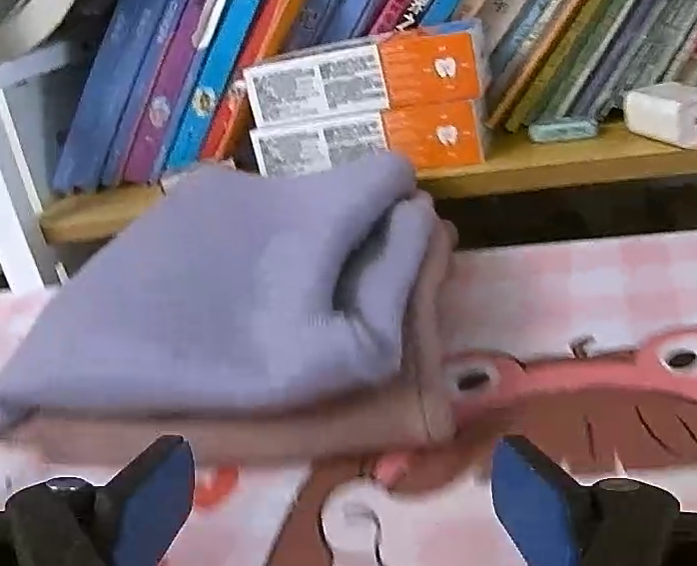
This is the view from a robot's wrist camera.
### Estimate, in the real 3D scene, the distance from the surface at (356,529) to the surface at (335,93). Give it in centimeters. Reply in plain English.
Approximately 28.1 cm.

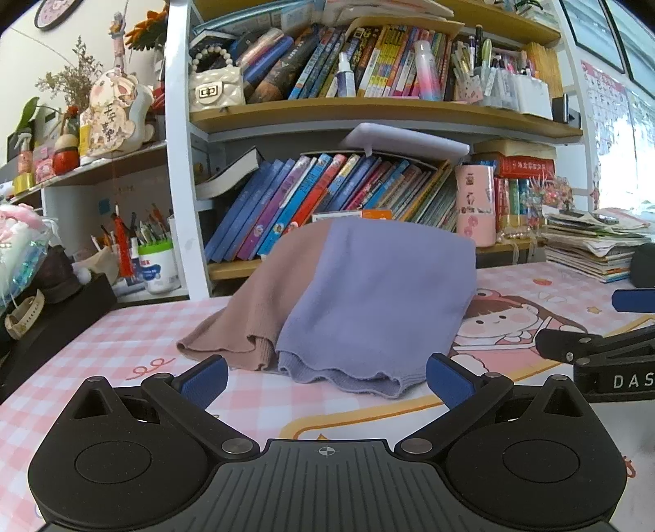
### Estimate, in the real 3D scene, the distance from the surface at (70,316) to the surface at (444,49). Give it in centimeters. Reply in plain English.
Approximately 90.7 cm.

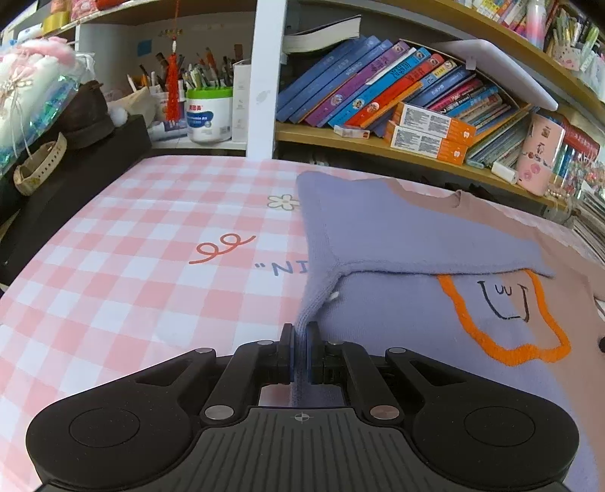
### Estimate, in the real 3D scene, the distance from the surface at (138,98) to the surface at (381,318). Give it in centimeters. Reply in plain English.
Approximately 55.8 cm.

